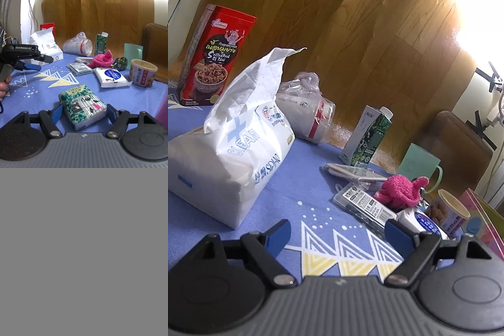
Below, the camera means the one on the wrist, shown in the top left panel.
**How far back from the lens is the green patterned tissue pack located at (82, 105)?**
121mm.

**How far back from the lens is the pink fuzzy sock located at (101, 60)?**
277mm.

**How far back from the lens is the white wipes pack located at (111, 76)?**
235mm.

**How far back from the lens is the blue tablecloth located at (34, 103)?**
168mm.

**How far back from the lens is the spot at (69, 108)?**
121mm.

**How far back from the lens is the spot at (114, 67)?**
281mm.

